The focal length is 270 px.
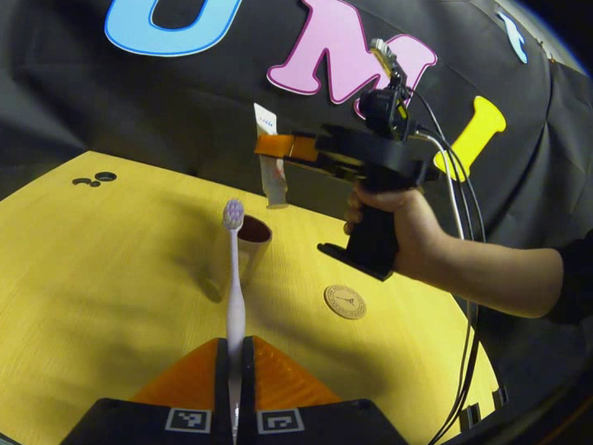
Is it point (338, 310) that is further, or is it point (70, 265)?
point (338, 310)

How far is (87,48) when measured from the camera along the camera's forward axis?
0.32m

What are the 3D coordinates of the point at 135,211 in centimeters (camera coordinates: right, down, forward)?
(-29.6, -2.4, 42.0)

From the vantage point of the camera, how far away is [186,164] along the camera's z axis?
60.3 cm

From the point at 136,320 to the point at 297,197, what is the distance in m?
0.55

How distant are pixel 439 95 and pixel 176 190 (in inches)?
28.17

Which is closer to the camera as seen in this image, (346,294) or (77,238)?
(77,238)

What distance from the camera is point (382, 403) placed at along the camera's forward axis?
0.927ft

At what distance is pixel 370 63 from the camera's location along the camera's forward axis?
474mm

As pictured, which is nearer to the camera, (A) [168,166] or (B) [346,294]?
(B) [346,294]

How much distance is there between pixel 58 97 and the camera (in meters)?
0.36

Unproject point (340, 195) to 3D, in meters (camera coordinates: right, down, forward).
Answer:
(0.125, -0.085, 0.727)

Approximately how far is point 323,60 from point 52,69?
0.64 metres

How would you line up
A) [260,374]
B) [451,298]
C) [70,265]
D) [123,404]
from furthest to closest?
[451,298], [70,265], [260,374], [123,404]

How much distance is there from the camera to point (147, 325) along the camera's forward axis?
0.25 meters

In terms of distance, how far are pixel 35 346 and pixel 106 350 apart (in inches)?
3.44

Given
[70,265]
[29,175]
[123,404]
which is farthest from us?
[29,175]

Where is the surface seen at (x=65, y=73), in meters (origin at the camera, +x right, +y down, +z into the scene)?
(-0.507, -0.418, 0.335)

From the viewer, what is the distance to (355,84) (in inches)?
19.95

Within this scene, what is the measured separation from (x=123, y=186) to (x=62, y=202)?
0.15m

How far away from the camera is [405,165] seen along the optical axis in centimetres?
22.9

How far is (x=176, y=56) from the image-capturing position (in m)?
0.41

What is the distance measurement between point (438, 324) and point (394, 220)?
455 millimetres
